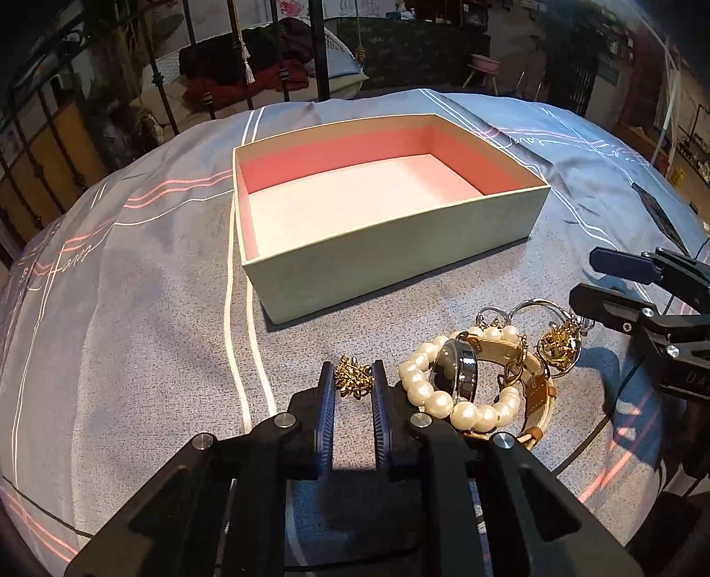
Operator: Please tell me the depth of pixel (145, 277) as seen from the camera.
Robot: 16.1 centimeters
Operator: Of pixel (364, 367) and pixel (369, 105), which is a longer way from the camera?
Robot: Pixel (369, 105)
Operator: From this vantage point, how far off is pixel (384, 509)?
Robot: 8.6 centimeters
